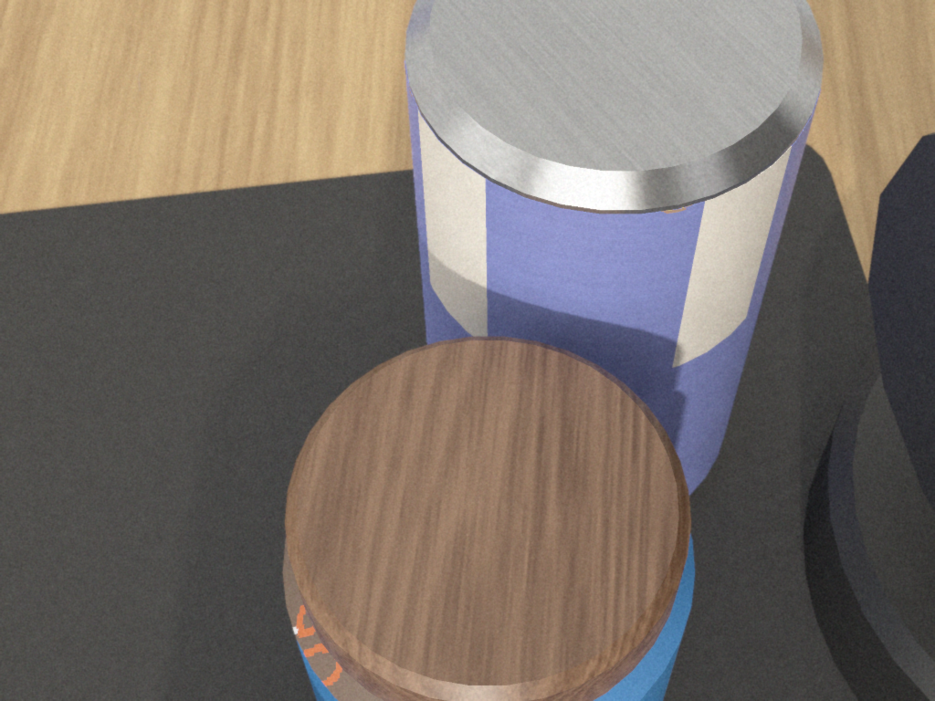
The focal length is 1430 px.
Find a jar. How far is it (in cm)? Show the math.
Position in the image: (488, 532)
Edge pixels: (285, 518), (690, 518)
Size in pixels = 690 - 285 = 405 px
Physical size ≈ 6.0 cm
Depth = focal length * physical size / size in pixels = 1430 * 6.0 / 405 = 21.2 cm
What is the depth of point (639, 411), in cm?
21.8
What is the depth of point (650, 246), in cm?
21.8
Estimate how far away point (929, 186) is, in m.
0.217
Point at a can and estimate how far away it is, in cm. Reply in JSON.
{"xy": [612, 183], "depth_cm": 20.9}
